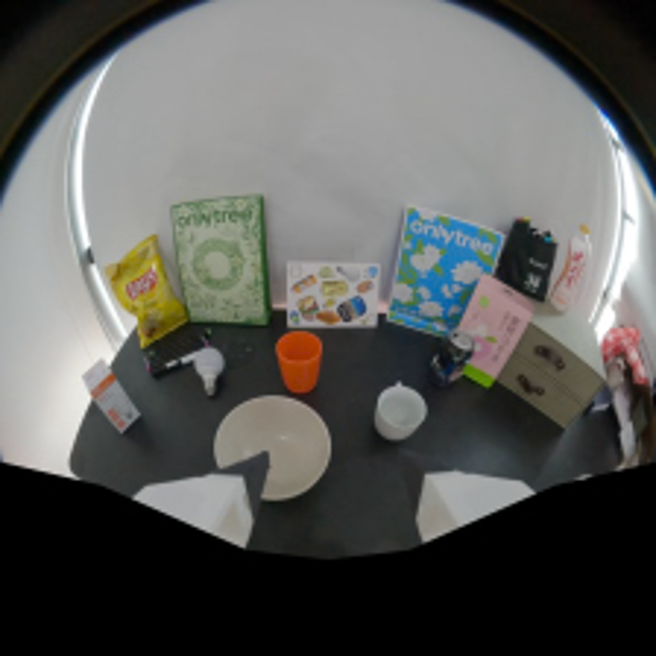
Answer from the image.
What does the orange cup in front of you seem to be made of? It seems to be made of plastic.
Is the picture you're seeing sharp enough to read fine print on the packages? No, the image is too soft and low in resolution to read fine print, though some of the larger lettering is legible.
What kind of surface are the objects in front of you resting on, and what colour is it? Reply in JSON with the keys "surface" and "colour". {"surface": "table", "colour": "dark grey"}
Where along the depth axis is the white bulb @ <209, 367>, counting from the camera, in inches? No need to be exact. 16 inches
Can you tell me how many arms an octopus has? An octopus has eight arms.
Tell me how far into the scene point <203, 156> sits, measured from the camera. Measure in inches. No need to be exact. 15 inches
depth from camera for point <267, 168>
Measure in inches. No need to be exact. 16 inches
